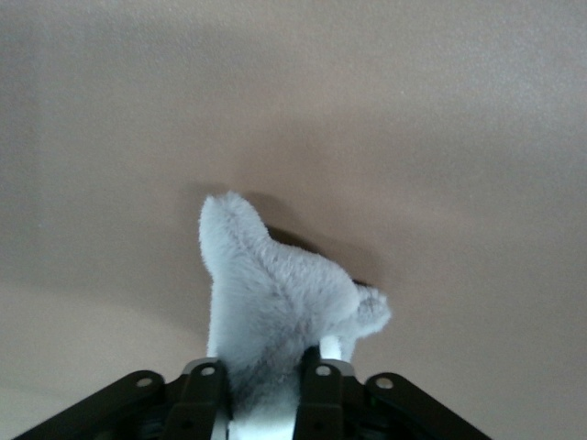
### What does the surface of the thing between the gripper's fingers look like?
It looks soft and fuzzy, like short plush fur.

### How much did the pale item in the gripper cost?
The photo can't tell me that.

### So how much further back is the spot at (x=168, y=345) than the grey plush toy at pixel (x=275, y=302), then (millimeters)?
71

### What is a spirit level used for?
It is used to check whether a surface is perfectly horizontal or vertical.

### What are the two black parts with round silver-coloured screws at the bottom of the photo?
They are the fingers of a gripper.

